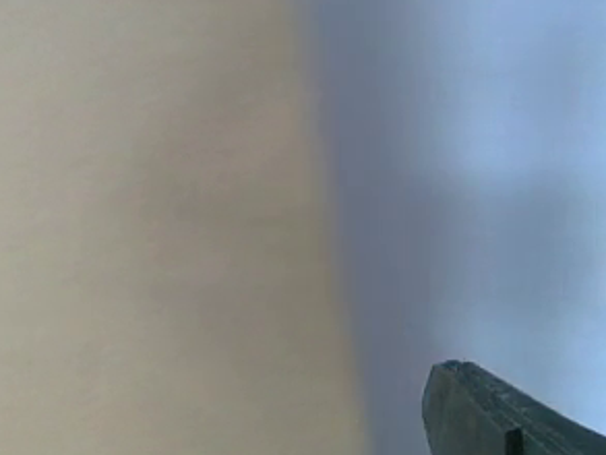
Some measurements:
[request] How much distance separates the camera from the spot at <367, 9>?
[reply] 29.0 cm
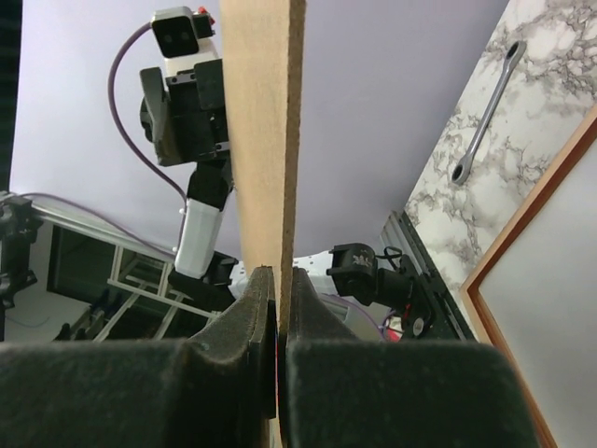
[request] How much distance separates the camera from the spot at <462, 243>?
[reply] 54.2 cm
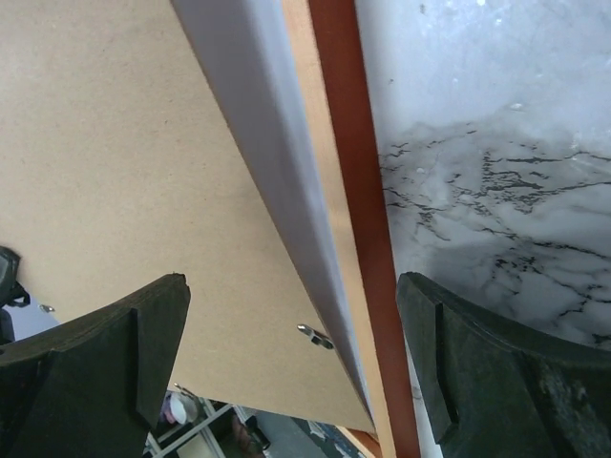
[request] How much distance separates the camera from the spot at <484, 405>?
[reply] 7.9 cm
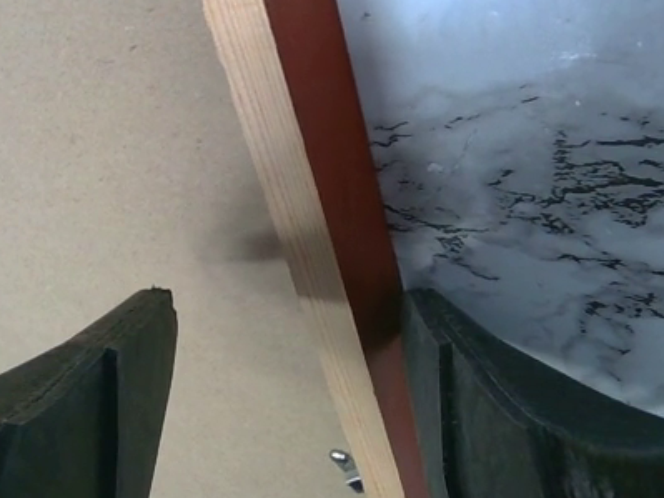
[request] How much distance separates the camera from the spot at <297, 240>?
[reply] 13.0 cm
